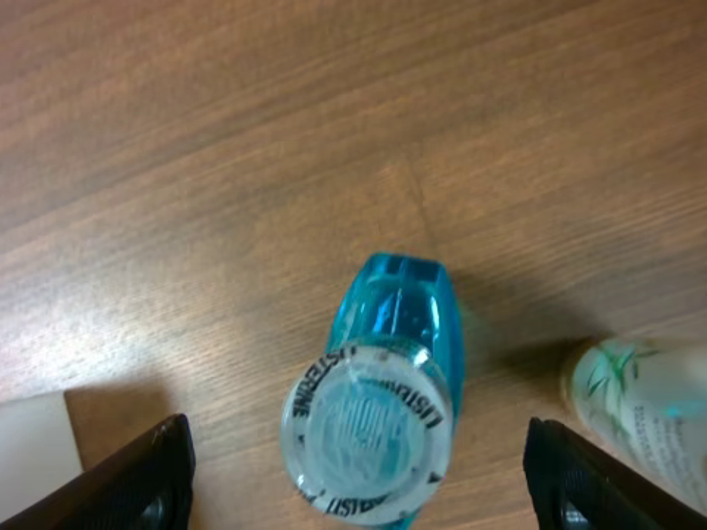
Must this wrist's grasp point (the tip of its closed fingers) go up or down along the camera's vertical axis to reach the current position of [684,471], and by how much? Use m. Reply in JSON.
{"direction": "down", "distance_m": 0.022}

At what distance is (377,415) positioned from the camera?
0.10 metres

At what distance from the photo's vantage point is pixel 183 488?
0.297 feet

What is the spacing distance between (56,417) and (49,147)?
165mm

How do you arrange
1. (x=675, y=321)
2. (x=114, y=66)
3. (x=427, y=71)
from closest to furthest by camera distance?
1. (x=675, y=321)
2. (x=427, y=71)
3. (x=114, y=66)

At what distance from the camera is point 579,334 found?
0.791ft

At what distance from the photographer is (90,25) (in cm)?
30.9

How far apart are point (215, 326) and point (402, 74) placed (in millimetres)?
179

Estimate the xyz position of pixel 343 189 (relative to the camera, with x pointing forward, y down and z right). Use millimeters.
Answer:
(270, -43, -5)

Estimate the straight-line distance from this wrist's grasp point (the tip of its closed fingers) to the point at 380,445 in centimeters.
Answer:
0.4

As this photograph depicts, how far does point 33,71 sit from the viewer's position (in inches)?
12.31

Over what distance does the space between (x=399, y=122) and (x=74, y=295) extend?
21.9 cm

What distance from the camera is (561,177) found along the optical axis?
25.1 cm

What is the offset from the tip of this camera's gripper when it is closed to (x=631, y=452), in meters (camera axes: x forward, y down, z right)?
(0.065, 0.030, 0.093)

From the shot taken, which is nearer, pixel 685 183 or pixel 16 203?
pixel 685 183

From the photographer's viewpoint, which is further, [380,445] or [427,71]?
[427,71]

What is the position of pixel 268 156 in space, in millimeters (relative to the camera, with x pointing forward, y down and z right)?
(280, -63, -49)

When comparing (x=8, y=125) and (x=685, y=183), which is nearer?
(x=685, y=183)

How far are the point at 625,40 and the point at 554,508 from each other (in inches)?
10.32

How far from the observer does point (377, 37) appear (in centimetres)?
27.6

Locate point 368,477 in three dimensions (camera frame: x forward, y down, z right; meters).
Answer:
(0.097, 0.043, 0.003)

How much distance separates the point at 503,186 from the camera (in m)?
0.26

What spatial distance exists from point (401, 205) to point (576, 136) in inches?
3.98

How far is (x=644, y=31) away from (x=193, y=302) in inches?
11.49

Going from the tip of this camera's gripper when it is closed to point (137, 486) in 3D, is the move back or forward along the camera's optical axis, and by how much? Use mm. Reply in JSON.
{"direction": "back", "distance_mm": 22}

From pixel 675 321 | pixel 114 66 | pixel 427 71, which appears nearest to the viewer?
pixel 675 321

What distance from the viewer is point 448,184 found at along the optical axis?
0.26m
